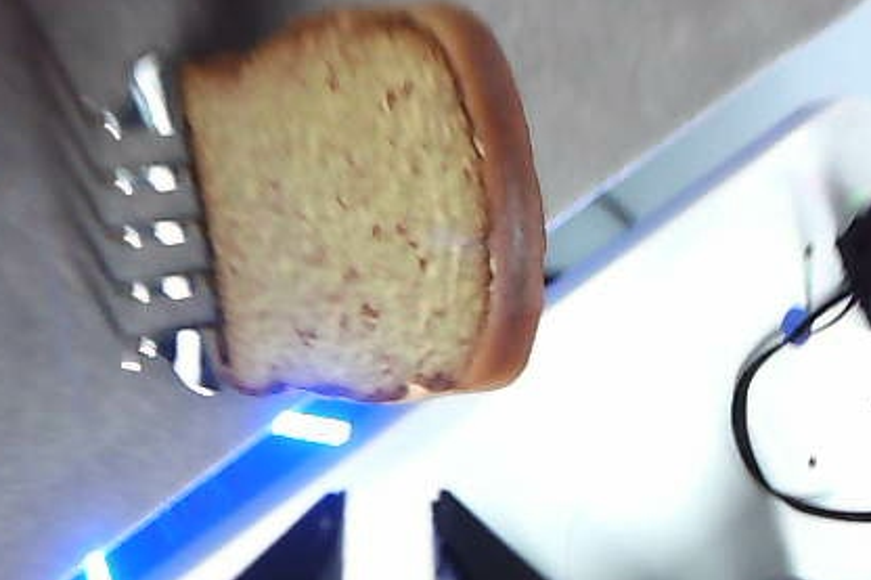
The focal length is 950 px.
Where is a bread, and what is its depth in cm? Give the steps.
Pixel: (361, 145)
Edges: (338, 10), (400, 399)
Size in pixels = √((400 − 338)² + (399 − 10)²) = 394 px
Actual size ≈ 10.6 cm
Distance = focal length × actual size / size in pixels = 950 × 10.6 / 394 = 25.6 cm
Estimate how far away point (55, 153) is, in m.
0.309
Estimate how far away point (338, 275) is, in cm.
27.0
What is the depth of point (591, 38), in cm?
40.1
